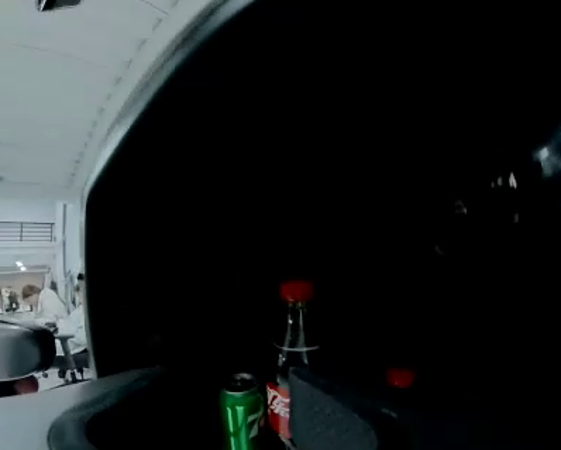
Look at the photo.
From the camera, how far is the green can located at [243, 421]?
(a) 183 millimeters
(b) 87 millimeters
Answer:
a
From the camera, how far is point [247, 408]?
(a) 98 millimeters
(b) 189 millimeters
(c) 51 millimeters
Answer:
b
From the camera, how far is point [82, 155]?
(a) 2102 millimeters
(b) 1045 millimeters
Answer:
a
From the camera, how far is point [78, 143]?
(a) 3484 millimeters
(b) 1888 millimeters
Answer:
b
From the camera, how far is point [66, 380]?
(a) 1381 millimeters
(b) 864 millimeters
Answer:
b
From the camera, how far is point [72, 143]?
(a) 3322 millimeters
(b) 560 millimeters
(c) 1835 millimeters
(d) 1014 millimeters
Answer:
c
I want to know how far the green can located at [243, 421] is from point [66, 380].
(a) 2021 millimeters
(b) 1364 millimeters
Answer:
a
If I'm looking through this camera, how far away is point [58, 126]?
(a) 2330 millimeters
(b) 1515 millimeters
(c) 985 millimeters
(d) 641 millimeters
Answer:
b
